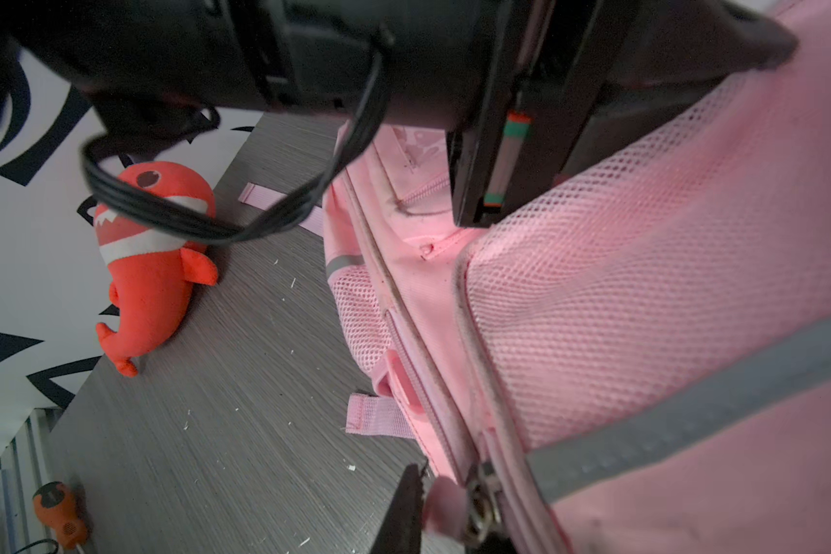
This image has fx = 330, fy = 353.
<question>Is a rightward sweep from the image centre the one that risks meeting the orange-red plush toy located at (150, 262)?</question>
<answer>no</answer>
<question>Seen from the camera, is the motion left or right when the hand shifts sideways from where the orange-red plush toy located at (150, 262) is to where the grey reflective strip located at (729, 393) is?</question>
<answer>right</answer>
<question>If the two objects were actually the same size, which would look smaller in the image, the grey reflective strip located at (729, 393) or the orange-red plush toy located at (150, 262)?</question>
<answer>the orange-red plush toy</answer>
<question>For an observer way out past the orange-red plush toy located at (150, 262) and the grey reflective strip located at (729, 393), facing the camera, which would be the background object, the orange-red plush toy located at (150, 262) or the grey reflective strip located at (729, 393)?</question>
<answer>the grey reflective strip</answer>
